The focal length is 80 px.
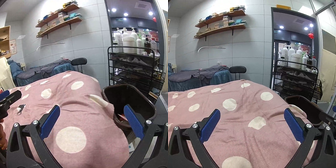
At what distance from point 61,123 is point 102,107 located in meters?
0.14

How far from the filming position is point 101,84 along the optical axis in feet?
5.06

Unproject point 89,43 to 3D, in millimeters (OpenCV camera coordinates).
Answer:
(84, -723, 1280)

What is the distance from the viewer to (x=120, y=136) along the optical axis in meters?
0.17

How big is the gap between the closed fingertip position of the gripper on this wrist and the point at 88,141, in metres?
0.09

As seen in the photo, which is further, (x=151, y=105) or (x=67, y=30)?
(x=67, y=30)

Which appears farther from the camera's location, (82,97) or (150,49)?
(150,49)

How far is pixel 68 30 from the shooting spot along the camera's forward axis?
4.293 ft

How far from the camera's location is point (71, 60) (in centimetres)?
157.5

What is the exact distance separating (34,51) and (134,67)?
254.1 centimetres

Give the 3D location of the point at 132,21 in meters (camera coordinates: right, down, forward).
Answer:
(2.399, -3.252, 2.559)

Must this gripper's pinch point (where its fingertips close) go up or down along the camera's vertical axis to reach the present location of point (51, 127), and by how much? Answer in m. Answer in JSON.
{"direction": "down", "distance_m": 0.018}

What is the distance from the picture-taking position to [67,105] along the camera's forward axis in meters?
0.27

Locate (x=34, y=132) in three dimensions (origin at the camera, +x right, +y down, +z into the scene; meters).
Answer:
(-0.048, 0.045, 0.054)

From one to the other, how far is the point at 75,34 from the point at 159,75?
145.6 centimetres

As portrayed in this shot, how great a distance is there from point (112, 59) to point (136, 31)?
12.945ft

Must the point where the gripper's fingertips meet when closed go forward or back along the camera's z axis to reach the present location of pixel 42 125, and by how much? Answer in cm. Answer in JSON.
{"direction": "back", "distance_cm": 6.1}

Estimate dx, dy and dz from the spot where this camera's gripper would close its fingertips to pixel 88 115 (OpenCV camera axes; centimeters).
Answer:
(-0.2, 5.1, 7.7)

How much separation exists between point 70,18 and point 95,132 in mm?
1543

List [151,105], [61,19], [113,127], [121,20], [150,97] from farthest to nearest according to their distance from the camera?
1. [121,20]
2. [61,19]
3. [150,97]
4. [151,105]
5. [113,127]

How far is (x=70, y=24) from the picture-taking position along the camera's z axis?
1211mm

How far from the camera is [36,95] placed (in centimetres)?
41.1

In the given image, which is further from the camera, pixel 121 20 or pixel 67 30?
pixel 121 20

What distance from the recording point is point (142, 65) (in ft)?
1.56

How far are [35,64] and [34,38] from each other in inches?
33.12

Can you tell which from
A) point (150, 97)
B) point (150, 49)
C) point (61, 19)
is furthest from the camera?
point (61, 19)

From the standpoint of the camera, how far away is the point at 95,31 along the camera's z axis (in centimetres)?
114.2
